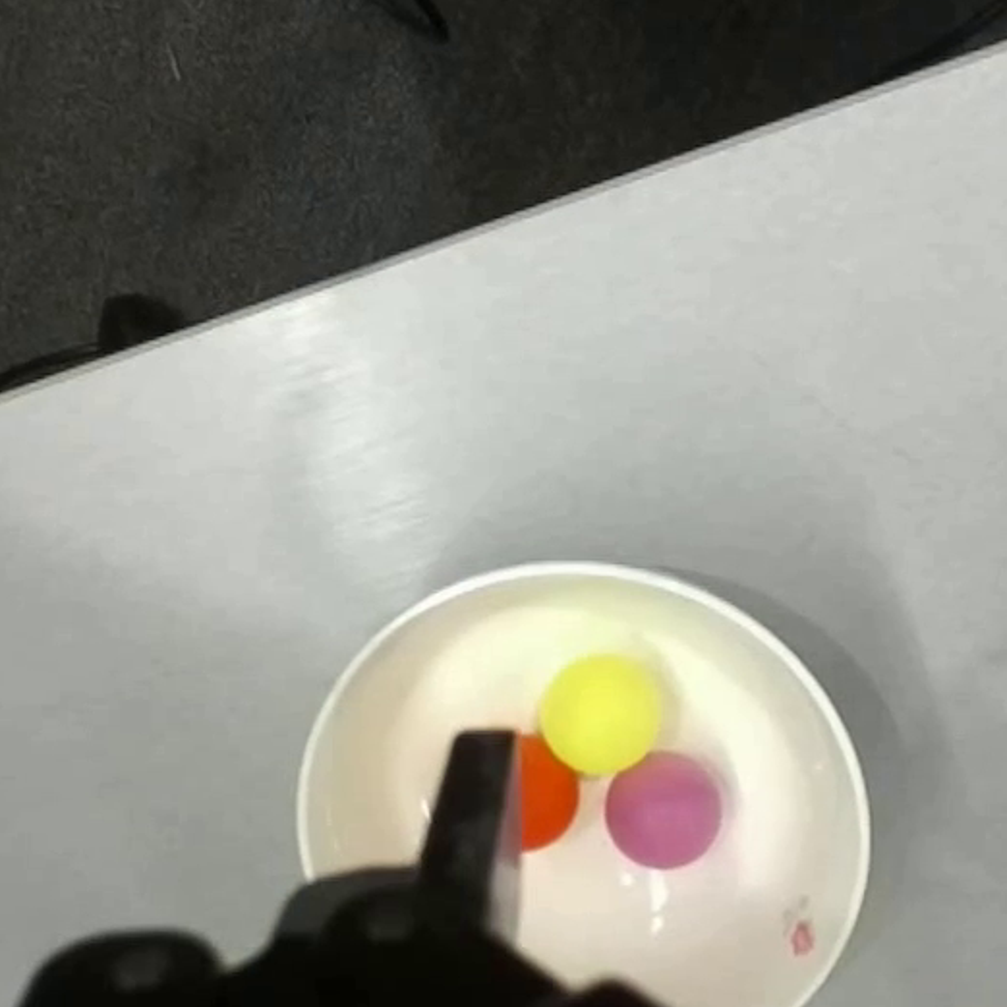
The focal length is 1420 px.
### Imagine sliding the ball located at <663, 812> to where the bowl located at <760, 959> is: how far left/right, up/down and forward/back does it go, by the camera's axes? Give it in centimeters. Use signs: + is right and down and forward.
[+3, +5, +0]

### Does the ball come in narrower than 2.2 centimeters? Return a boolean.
False

